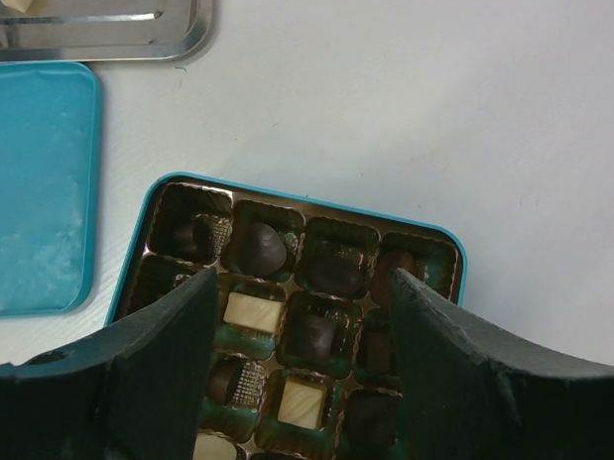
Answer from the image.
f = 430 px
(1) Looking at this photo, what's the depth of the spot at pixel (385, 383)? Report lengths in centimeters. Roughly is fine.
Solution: 23 cm
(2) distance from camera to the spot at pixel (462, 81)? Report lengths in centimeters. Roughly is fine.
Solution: 31 cm
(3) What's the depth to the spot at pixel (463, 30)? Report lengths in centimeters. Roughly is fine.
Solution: 32 cm
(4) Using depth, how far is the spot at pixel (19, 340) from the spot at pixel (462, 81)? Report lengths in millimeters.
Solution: 356 mm
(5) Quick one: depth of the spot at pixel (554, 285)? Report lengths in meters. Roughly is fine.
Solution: 0.28 m
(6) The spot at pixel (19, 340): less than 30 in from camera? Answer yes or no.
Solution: Yes
